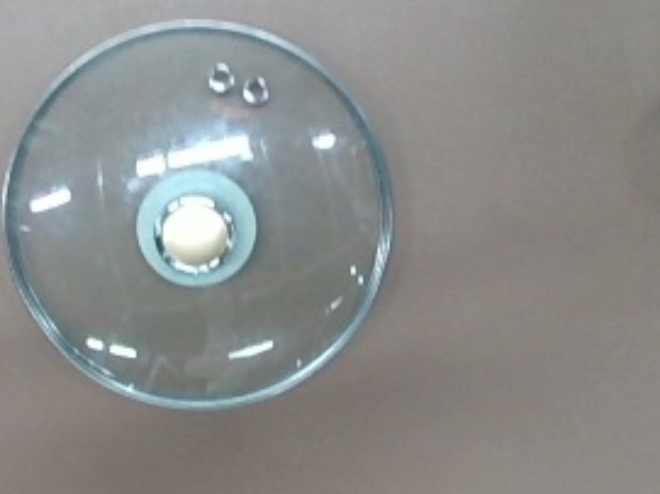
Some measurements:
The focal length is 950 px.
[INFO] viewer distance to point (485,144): 597 millimeters
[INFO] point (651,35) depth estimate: 598 millimeters
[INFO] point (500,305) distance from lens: 615 millimeters
